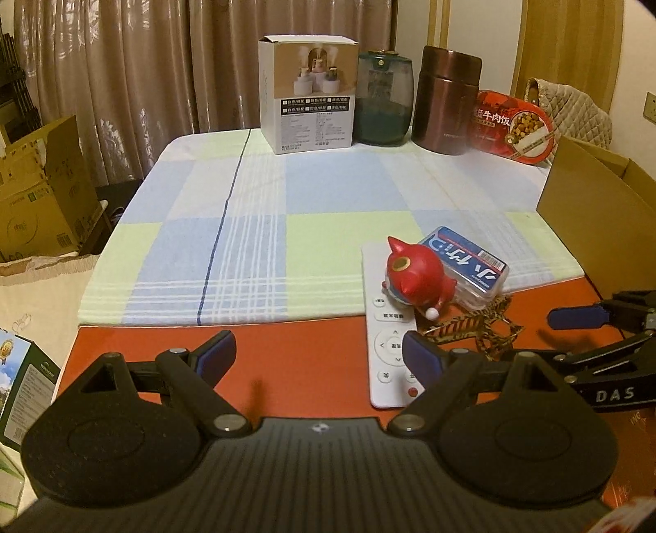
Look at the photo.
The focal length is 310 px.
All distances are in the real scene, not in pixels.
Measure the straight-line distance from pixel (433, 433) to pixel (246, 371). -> About 170 mm
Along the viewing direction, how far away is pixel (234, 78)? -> About 1109 mm
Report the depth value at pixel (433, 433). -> About 58 mm
